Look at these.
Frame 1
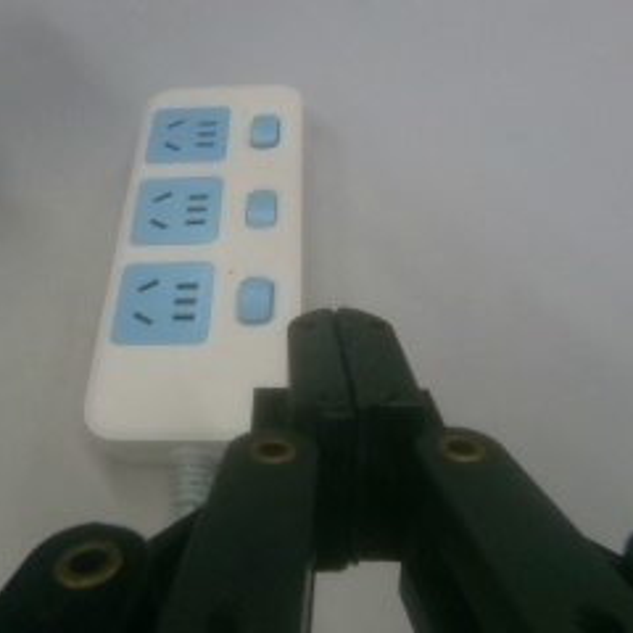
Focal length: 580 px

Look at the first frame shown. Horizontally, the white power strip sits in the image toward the left.
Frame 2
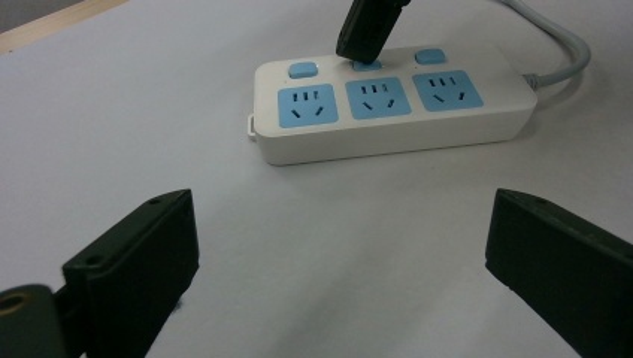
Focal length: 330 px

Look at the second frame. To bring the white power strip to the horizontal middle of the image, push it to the left.
